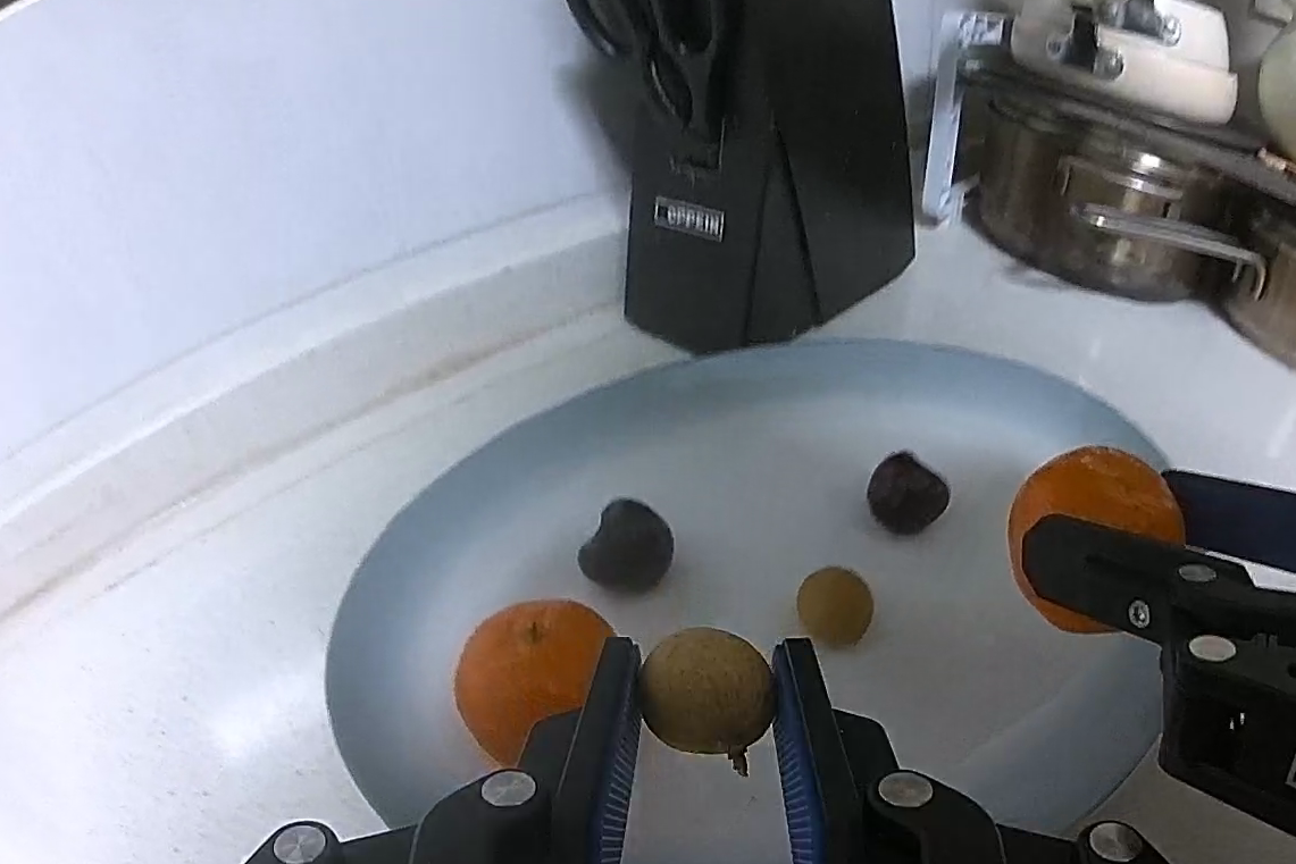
Please work out how wide the small brown round fruit near (836, 604) is. Answer in inches. Answer in JSON. Answer: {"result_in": 1}
Who is nearer to the camera, the black knife block or the small brown round fruit near (836, 604)? Answer in JSON. Answer: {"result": "small brown round fruit"}
